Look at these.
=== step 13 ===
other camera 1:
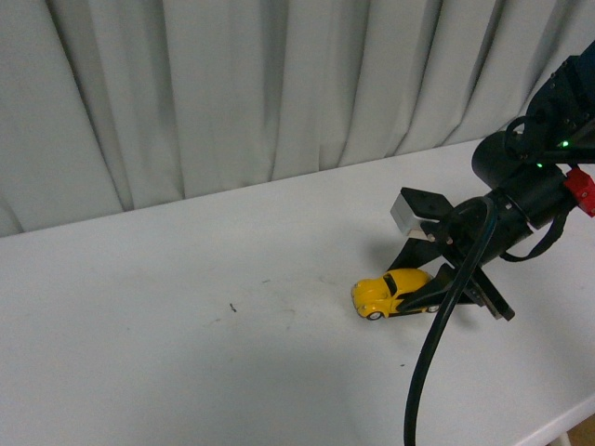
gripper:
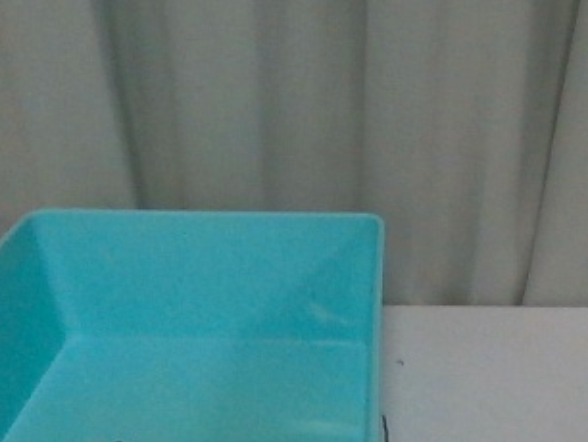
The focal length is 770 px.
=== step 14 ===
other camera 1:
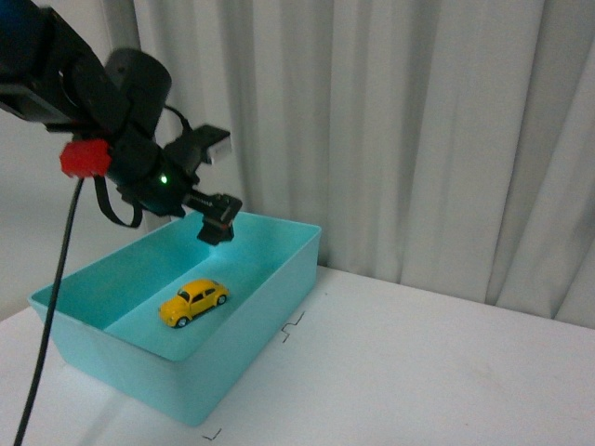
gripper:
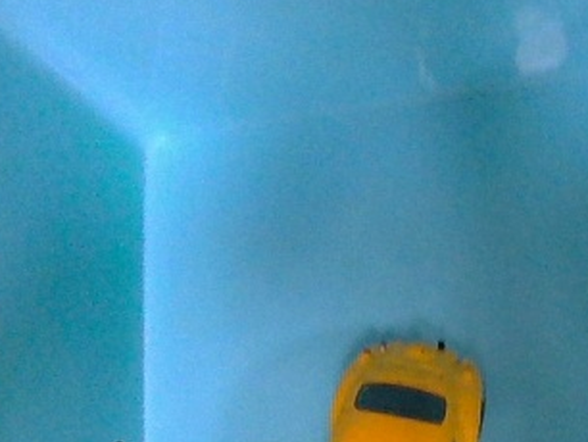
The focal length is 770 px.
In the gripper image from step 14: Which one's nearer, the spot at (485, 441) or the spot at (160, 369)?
The spot at (485, 441)
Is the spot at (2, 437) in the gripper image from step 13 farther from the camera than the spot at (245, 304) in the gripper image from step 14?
Yes
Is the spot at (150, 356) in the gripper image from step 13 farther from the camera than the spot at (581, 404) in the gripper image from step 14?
Yes
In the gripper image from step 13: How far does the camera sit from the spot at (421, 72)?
503 millimetres
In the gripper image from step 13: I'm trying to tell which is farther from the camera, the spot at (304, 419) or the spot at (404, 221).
The spot at (404, 221)
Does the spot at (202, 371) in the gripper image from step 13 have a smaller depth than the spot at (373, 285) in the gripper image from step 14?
No
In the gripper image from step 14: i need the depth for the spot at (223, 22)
230 millimetres
